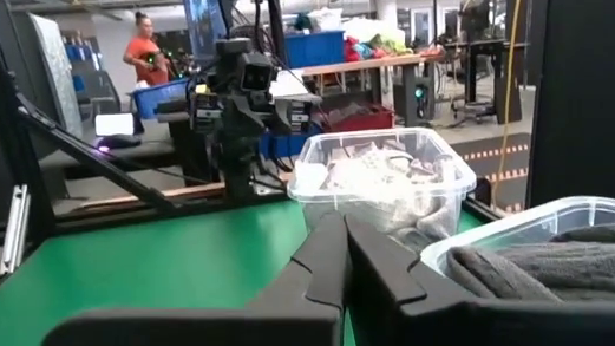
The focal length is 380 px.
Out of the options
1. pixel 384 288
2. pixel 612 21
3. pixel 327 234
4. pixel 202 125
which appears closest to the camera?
pixel 384 288

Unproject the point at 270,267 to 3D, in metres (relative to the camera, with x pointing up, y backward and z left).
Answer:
(-0.137, -0.561, 0.054)

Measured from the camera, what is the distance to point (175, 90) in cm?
292.6

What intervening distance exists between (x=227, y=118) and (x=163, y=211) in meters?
0.326

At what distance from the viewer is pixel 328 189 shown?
39.2 centimetres

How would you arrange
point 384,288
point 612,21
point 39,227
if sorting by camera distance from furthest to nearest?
point 612,21 > point 39,227 > point 384,288

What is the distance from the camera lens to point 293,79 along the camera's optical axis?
1405 millimetres

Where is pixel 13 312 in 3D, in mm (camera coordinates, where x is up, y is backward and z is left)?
(-187, -512, 395)

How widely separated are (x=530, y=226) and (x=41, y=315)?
1.881ft

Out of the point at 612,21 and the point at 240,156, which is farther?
the point at 612,21

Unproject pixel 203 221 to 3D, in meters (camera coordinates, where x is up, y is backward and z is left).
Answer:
(-0.094, -0.743, 0.202)

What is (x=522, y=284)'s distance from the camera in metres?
0.193

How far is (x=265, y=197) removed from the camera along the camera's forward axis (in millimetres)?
801

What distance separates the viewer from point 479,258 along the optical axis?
0.213 meters

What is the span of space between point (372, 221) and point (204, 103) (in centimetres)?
28.8

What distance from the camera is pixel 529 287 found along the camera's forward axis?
19.1 centimetres

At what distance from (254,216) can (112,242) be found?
0.259m

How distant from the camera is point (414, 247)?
0.404 metres

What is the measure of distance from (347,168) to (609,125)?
5.911 ft

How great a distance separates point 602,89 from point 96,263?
6.494 feet

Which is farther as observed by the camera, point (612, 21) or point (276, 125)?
point (612, 21)

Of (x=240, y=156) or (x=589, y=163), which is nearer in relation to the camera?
(x=240, y=156)

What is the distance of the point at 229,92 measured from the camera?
54.0 centimetres
